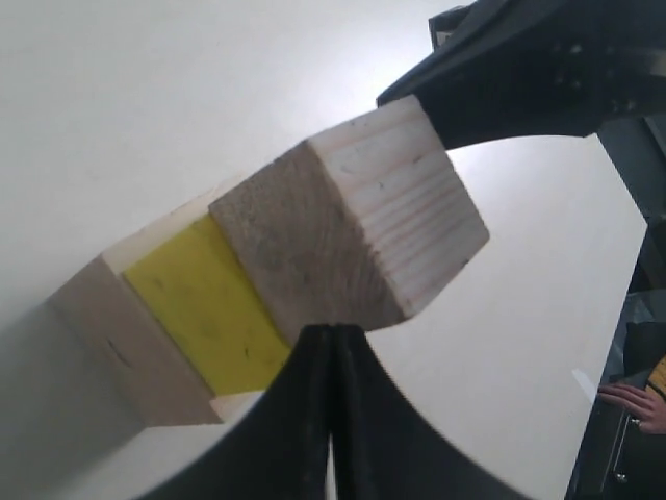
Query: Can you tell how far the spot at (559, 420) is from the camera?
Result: Roughly 47.9 cm from the viewpoint.
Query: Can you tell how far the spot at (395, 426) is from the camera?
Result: Roughly 7.6 cm from the viewpoint.
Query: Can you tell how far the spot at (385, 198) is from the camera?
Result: Roughly 12.8 cm from the viewpoint.
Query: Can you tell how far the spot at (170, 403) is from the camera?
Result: Roughly 21.9 cm from the viewpoint.
